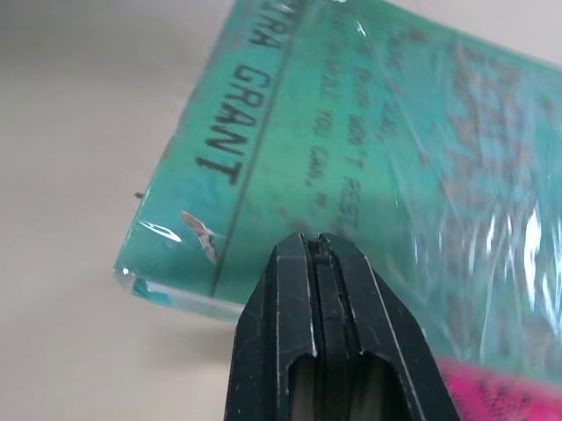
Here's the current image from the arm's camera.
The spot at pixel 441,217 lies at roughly 0.12 m from the camera.
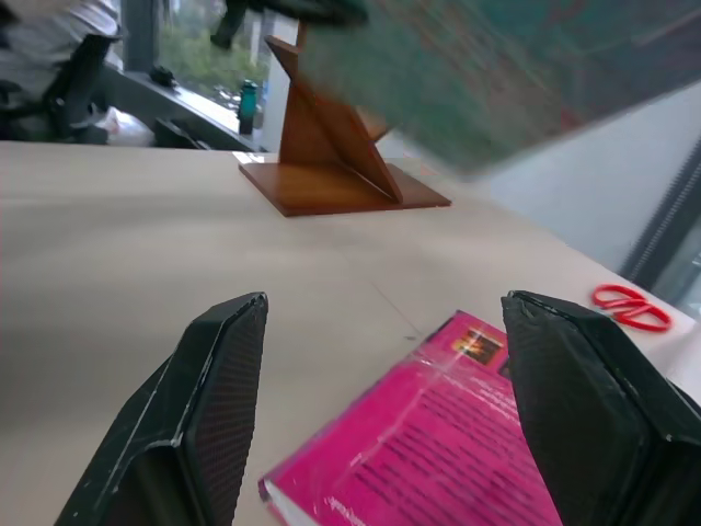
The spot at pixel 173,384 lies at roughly 0.06 m from the camera.
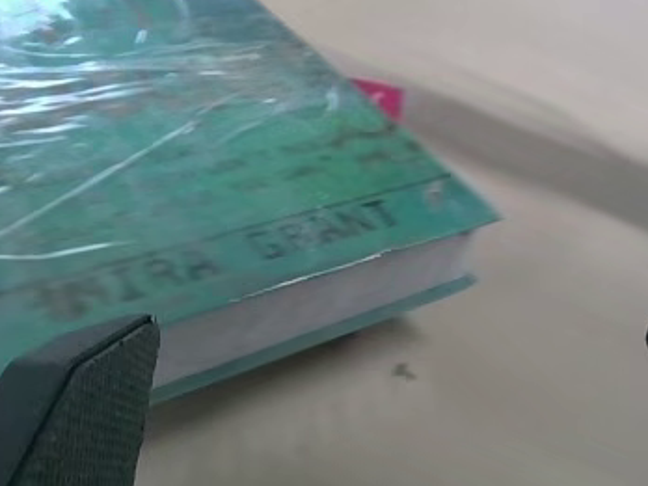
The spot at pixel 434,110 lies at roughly 0.42 m from the camera.
